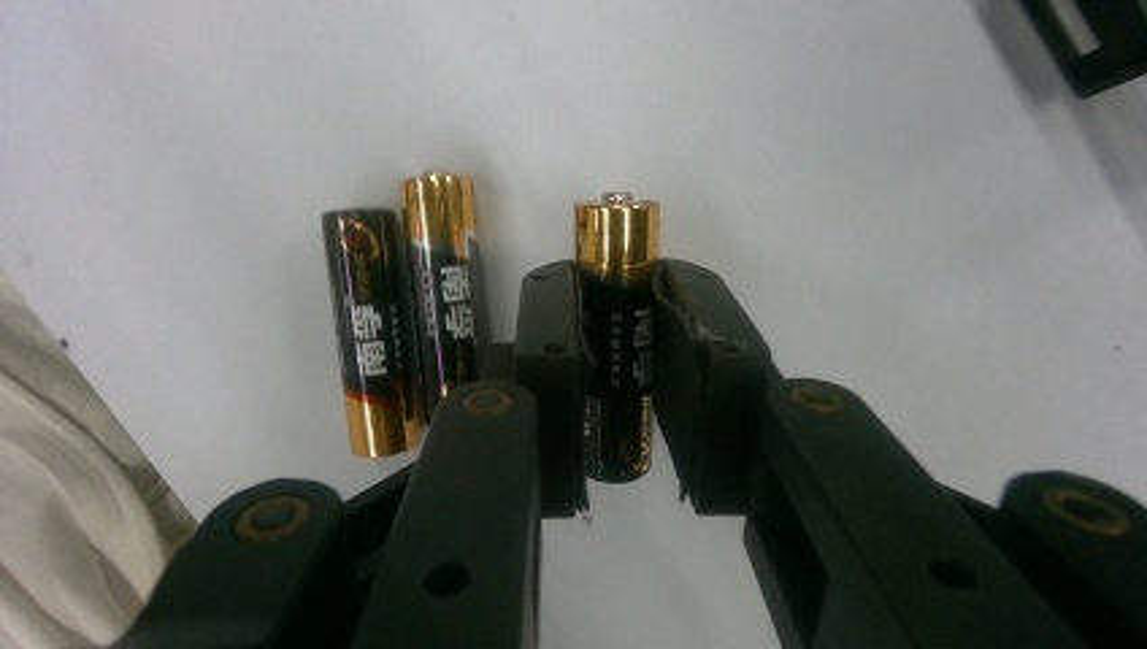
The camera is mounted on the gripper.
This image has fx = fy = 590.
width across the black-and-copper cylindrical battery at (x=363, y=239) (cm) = 1.3
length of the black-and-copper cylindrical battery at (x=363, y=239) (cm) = 4.8
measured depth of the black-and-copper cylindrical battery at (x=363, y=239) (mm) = 111
